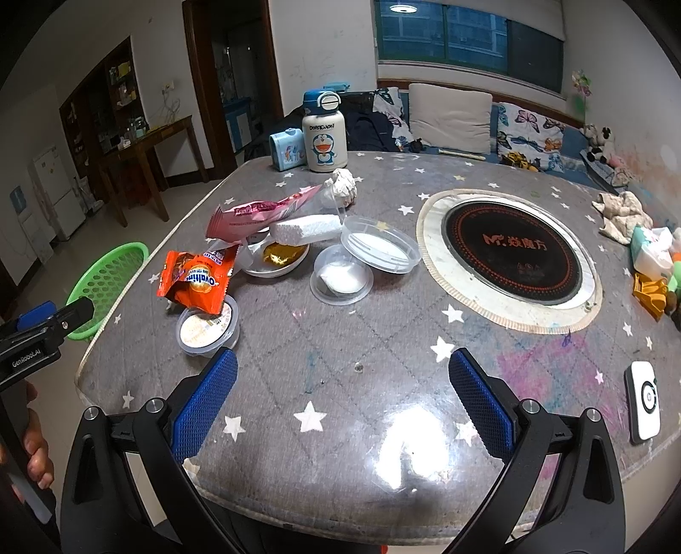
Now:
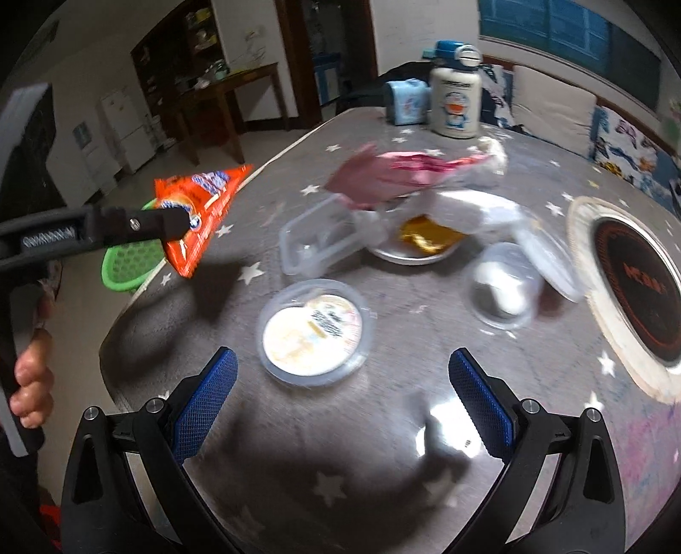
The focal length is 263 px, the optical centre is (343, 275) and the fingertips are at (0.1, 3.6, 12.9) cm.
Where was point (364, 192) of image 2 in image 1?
[229, 234]
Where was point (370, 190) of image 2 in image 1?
[233, 232]
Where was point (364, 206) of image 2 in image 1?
[235, 243]
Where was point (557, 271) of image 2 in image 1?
[377, 254]
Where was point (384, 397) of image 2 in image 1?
[260, 361]
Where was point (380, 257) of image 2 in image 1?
[252, 275]
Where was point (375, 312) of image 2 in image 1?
[251, 310]
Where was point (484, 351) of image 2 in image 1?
[327, 321]
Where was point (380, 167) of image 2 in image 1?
[228, 217]
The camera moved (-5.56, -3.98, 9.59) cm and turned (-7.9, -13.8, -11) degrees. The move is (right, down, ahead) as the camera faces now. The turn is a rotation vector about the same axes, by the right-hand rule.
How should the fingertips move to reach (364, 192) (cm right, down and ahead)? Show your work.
In image 1: (229, 234)
Lens distortion: too large to triangulate
Depth ≈ 16.2 cm
Right of the camera ≈ 1.4 cm
Down from the camera ≈ -5.3 cm
Offset = (right, down, depth) - fingertips = (1.4, -5.3, 16.2) - (0.1, 3.6, 12.9) = (1.3, -8.9, 3.3) cm
If I closed now, would that point be between the fingertips? no
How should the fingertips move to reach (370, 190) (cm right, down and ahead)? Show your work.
In image 1: (233, 232)
Lens distortion: too large to triangulate
Depth ≈ 15.8 cm
Right of the camera ≈ 1.7 cm
Down from the camera ≈ -5.3 cm
Offset = (right, down, depth) - fingertips = (1.7, -5.3, 15.8) - (0.1, 3.6, 12.9) = (1.6, -8.9, 2.9) cm
If I closed now, would that point be between the fingertips? no
